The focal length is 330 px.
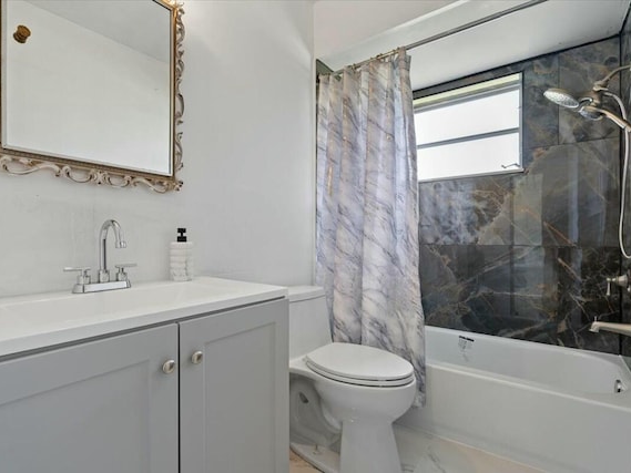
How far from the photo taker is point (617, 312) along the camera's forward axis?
1.90 metres

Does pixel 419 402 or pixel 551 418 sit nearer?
pixel 551 418

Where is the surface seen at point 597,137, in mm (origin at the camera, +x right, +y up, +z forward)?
(1649, 578, 1948)

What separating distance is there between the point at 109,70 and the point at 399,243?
149 cm

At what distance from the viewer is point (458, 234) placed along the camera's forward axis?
2410 millimetres

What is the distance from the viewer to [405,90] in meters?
1.82

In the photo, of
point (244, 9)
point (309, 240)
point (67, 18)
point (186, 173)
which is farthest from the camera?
point (309, 240)

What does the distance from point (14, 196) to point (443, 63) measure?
2.36 metres

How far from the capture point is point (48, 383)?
2.01ft

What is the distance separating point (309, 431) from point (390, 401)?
0.63 m

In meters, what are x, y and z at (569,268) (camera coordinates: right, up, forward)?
(1.55, -0.20, 2.03)

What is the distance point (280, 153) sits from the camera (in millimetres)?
1897

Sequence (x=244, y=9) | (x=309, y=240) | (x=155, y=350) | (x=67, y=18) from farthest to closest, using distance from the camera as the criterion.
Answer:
(x=309, y=240) > (x=244, y=9) > (x=67, y=18) > (x=155, y=350)

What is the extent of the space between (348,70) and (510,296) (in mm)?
1791

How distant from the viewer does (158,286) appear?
3.94ft

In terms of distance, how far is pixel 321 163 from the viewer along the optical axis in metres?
2.14

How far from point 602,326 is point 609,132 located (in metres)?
1.18

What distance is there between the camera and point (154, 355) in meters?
0.76

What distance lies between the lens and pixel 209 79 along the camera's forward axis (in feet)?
4.98

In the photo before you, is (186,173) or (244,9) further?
(244,9)

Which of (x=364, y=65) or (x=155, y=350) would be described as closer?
(x=155, y=350)

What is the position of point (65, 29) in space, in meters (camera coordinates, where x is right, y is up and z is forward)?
(-0.80, 0.67, 1.07)

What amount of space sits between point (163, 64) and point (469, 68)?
1.97 m
